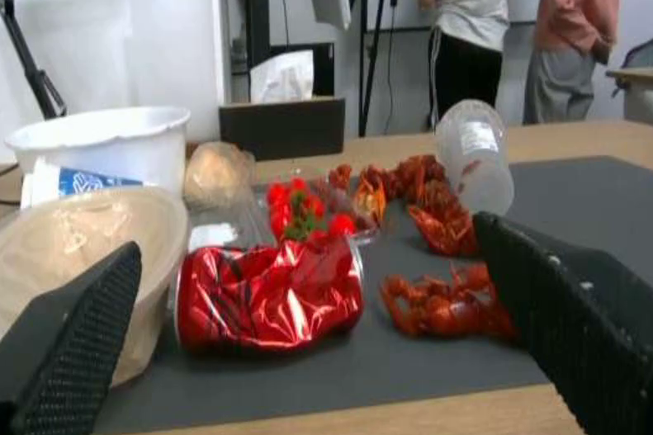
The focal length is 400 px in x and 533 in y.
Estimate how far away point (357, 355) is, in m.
0.28
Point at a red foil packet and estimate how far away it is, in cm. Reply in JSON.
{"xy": [272, 299], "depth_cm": 27.9}
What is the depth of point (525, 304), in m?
0.10
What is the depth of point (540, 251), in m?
0.09
